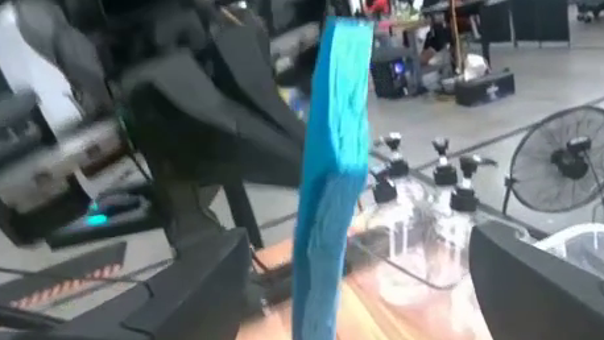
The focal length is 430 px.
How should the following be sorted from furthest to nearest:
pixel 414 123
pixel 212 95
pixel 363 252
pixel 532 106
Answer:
pixel 414 123
pixel 532 106
pixel 363 252
pixel 212 95

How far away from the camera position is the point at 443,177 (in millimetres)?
528

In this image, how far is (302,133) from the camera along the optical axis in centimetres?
16.7

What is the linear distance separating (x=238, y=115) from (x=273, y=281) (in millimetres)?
569

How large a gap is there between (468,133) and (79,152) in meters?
3.660

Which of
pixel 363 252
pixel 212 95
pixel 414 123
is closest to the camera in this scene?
pixel 212 95

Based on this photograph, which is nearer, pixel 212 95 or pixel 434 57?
pixel 212 95

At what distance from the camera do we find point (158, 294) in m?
0.069

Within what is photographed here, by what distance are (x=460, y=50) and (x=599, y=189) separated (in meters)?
3.238

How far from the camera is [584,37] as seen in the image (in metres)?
5.507

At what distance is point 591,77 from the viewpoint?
402.5cm

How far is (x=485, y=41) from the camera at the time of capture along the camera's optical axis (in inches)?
193.14

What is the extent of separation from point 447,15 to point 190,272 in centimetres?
530.4

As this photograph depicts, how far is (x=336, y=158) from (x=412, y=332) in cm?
51.4

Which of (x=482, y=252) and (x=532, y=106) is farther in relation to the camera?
(x=532, y=106)

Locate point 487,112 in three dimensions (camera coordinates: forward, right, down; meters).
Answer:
(3.880, 1.721, -0.532)

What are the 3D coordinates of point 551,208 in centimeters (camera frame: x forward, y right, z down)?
(196.9, 119.0, 18.5)

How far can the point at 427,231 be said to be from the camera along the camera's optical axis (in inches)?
20.55

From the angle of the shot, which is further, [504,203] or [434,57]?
[434,57]

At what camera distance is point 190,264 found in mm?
82

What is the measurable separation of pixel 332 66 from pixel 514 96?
458.0cm

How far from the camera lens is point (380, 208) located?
0.565 meters

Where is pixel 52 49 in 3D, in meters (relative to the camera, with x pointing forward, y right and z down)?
(0.215, -0.123, -0.059)
